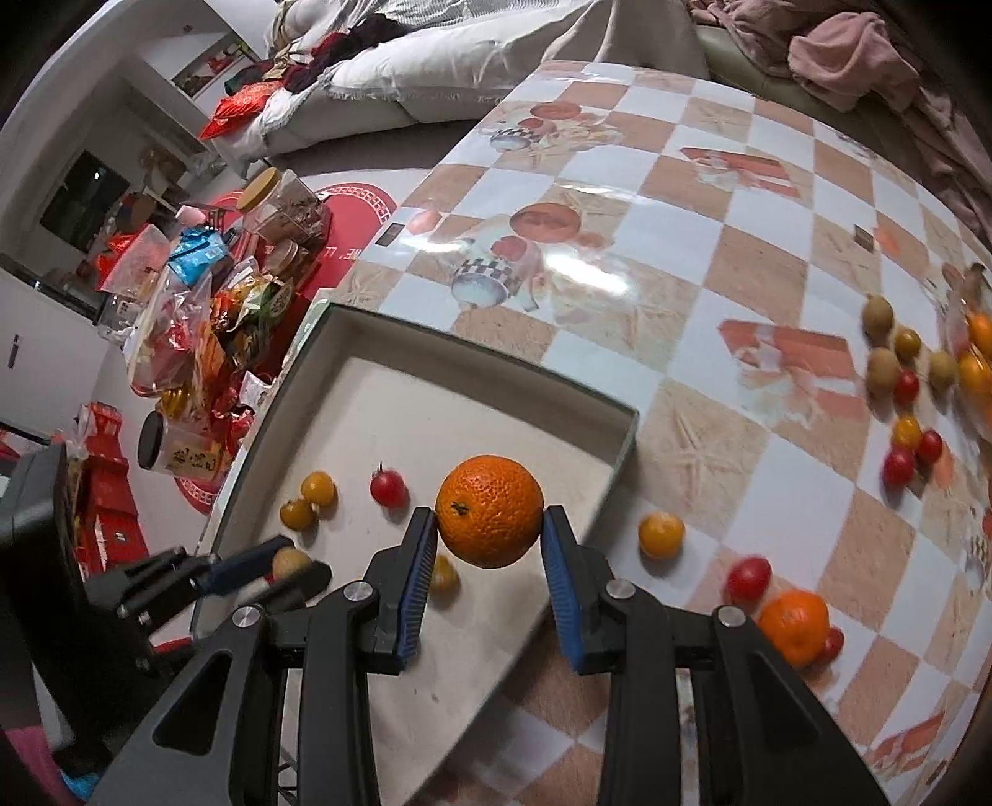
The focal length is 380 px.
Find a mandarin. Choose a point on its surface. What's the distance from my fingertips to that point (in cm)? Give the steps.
Where the fingertips would meet: pixel (490, 528), depth: about 12.9 cm
Mandarin: pixel (490, 512), depth: about 10.5 cm
Ahead = object depth - fingertip depth = 10.5 - 12.9 = -2.4 cm
Right of the fingertips: about 0.0 cm
Down from the fingertips: about -1.1 cm
Total distance = sqrt(ahead^2 + right^2 + down^2) = sqrt((-2.4)^2 + 0.0^2 + (-1.1)^2) = 2.6 cm
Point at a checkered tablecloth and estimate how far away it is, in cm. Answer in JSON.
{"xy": [713, 205], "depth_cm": 19.8}
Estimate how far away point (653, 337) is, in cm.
19.1
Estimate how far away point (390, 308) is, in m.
0.26
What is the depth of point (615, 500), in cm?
17.5
